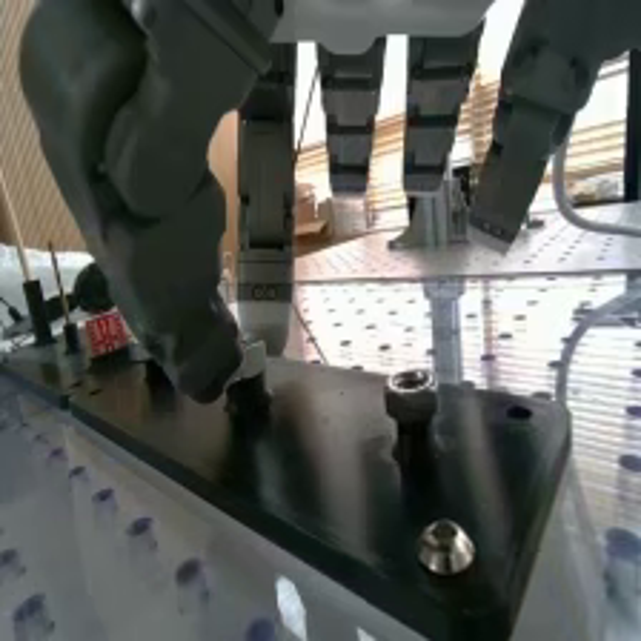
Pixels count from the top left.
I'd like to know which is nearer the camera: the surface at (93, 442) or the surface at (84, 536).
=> the surface at (84, 536)
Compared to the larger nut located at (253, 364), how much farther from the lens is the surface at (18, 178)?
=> 183.0 cm
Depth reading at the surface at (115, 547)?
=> 9.8 cm
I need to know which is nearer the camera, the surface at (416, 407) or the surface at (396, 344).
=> the surface at (416, 407)
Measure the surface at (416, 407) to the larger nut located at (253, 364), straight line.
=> 6.4 cm
